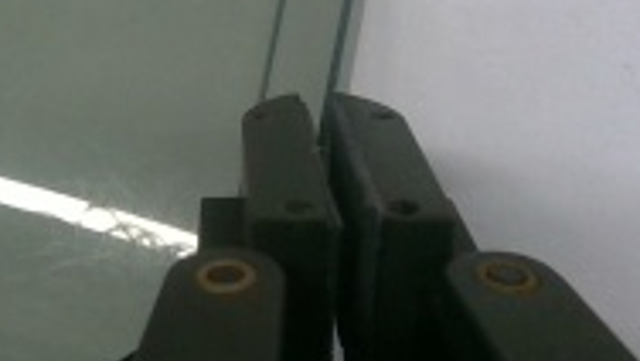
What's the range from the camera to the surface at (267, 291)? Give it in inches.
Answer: 2.7
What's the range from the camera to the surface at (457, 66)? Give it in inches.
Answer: 4.9
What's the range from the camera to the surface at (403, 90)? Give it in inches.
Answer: 4.9
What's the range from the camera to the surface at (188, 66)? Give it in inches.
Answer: 4.6
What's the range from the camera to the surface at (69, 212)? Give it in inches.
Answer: 4.7
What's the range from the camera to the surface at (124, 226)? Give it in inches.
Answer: 4.6
